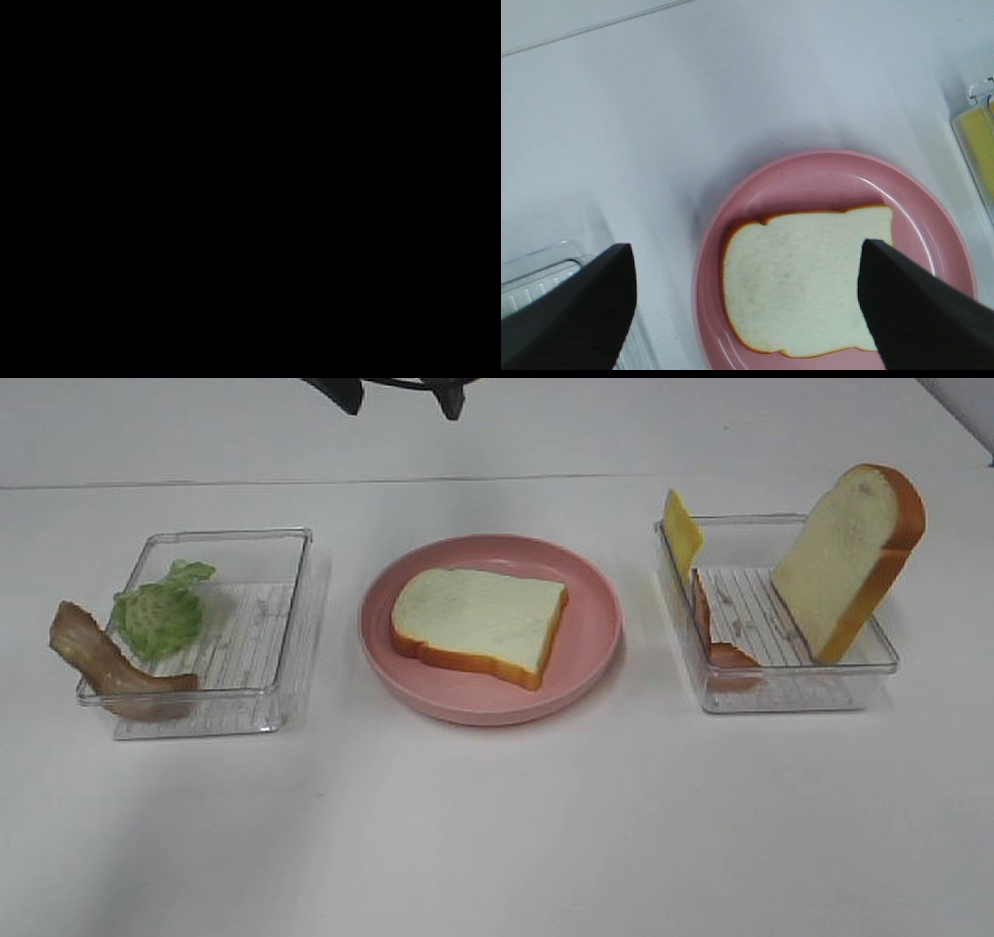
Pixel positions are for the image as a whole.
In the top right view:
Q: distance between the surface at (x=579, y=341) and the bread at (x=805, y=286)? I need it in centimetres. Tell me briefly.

The distance separating the surface at (x=579, y=341) and the bread at (x=805, y=286) is roughly 21.2 cm.

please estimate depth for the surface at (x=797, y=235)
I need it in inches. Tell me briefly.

The distance from the camera to the surface at (x=797, y=235) is 10.9 in.

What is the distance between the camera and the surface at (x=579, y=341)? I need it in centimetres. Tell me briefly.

The surface at (x=579, y=341) has a depth from the camera of 8.2 cm.

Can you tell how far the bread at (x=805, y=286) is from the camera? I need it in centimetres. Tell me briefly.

The bread at (x=805, y=286) is at a depth of 27.3 cm.

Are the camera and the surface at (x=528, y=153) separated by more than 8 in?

Yes.

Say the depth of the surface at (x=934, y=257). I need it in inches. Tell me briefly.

Looking through the camera, the surface at (x=934, y=257) is about 11.7 in away.

